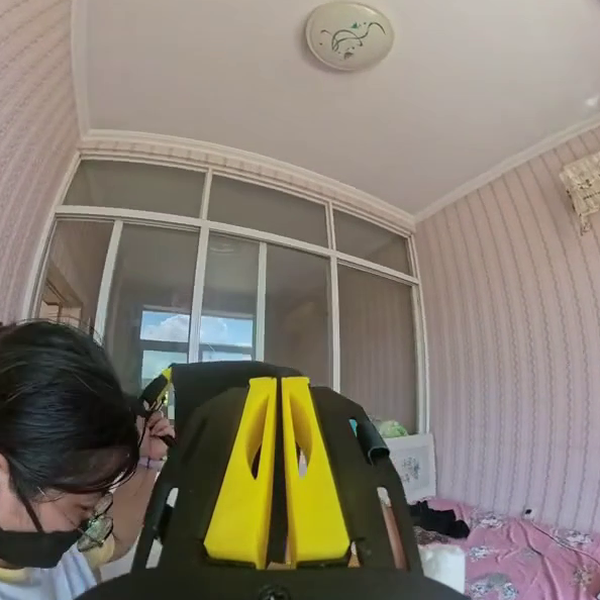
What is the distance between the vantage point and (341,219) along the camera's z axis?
2.704m

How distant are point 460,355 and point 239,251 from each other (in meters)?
1.999

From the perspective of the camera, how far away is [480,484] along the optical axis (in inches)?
64.17

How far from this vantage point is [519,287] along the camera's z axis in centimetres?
185.5

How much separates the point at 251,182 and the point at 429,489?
9.874 ft

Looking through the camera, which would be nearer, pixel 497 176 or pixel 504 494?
pixel 504 494

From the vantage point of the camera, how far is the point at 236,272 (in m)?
2.138

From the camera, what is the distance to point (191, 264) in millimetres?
1990

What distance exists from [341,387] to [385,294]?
101.4 centimetres

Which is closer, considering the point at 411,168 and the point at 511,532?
the point at 511,532

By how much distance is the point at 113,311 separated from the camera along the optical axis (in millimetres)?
1678

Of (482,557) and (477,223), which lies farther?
(477,223)

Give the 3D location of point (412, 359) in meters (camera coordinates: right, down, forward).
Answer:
(1.106, 0.527, 2.622)

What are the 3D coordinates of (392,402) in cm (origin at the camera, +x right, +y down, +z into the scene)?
(86.7, 89.7, 241.5)

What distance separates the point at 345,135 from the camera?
2.109m

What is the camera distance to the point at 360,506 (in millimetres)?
57

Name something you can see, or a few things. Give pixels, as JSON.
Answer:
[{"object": "bed", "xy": [558, 589]}]

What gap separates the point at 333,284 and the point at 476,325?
1254 millimetres
